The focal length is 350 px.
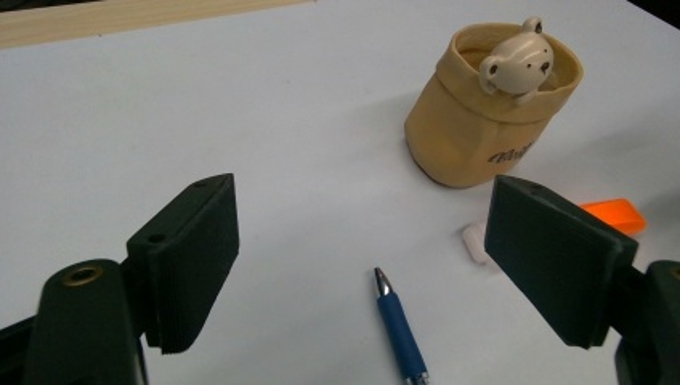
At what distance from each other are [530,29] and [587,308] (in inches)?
5.29

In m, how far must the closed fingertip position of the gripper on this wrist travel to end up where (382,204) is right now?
0.110

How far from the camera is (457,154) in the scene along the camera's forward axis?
209 millimetres

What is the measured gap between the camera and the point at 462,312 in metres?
0.185

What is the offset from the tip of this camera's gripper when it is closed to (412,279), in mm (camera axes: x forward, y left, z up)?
(81, -31, -47)

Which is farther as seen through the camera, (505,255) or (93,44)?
(93,44)

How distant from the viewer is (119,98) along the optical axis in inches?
9.74

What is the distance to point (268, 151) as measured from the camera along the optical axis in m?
0.235

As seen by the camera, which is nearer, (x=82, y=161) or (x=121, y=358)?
(x=121, y=358)

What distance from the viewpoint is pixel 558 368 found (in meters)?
0.174

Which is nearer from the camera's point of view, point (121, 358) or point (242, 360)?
point (121, 358)

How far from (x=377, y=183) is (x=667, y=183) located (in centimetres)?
22.6

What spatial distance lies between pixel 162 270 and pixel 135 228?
14.8 centimetres

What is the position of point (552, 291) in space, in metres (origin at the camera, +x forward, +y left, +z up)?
(0.082, -0.050, -0.023)

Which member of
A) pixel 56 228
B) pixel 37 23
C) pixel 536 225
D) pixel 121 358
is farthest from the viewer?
pixel 37 23

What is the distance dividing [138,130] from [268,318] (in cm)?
15.6

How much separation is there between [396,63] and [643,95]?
0.239m

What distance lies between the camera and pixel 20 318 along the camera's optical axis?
16.0 cm

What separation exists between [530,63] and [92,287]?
17.5 cm

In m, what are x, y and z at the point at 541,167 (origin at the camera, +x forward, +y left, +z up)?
(0.255, -0.148, 0.018)

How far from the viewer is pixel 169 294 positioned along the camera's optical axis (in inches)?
2.72

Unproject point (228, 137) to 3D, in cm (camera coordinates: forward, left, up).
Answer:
(23.8, 7.6, 3.8)

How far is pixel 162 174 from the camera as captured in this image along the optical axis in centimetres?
21.5

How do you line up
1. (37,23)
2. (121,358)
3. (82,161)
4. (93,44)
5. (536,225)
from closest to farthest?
1. (121,358)
2. (536,225)
3. (82,161)
4. (93,44)
5. (37,23)

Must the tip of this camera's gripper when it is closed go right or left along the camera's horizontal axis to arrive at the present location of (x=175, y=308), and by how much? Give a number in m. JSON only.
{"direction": "left", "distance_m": 0.043}

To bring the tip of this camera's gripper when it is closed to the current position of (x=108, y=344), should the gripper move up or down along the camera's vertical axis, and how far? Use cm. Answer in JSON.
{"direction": "down", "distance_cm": 2.0}

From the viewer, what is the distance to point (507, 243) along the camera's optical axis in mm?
96
